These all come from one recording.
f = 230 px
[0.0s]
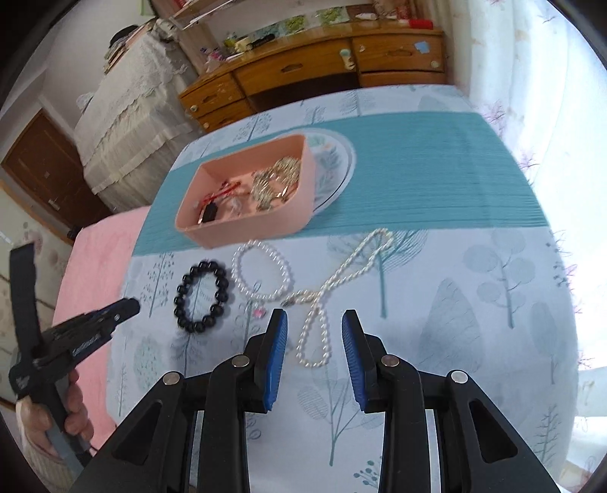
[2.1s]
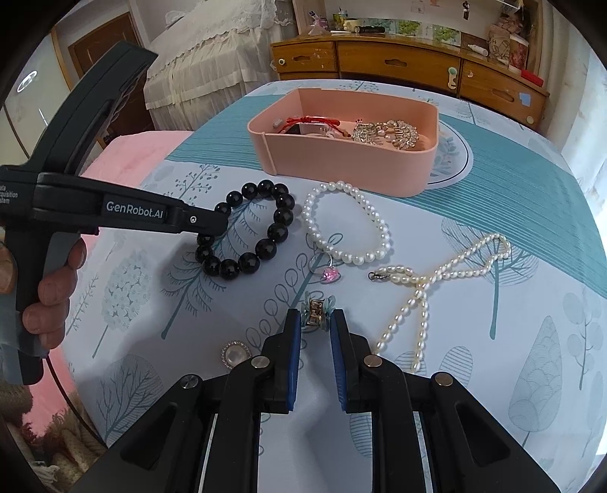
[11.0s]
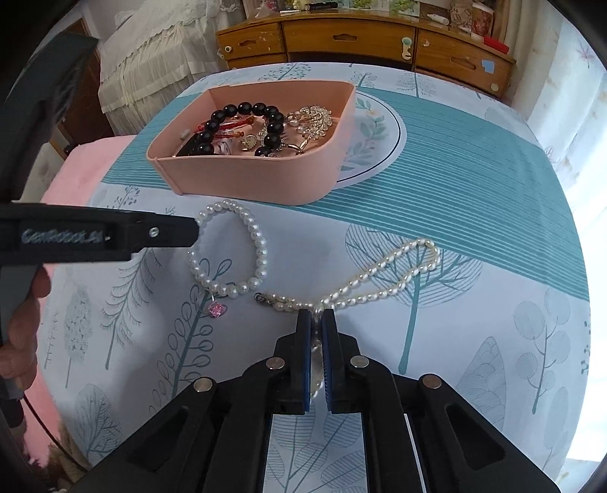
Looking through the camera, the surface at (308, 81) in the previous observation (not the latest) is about 39.7 cm away.
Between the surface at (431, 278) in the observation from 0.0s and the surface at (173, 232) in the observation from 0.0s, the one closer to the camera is the surface at (431, 278) in the observation from 0.0s.
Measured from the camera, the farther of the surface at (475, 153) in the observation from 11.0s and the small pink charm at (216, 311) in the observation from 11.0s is the surface at (475, 153) in the observation from 11.0s.
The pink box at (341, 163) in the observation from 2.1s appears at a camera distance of 17.6 cm.
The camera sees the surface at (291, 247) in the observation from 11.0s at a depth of 15.3 cm.
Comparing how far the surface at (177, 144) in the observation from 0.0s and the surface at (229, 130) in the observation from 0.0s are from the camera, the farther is the surface at (177, 144) in the observation from 0.0s.
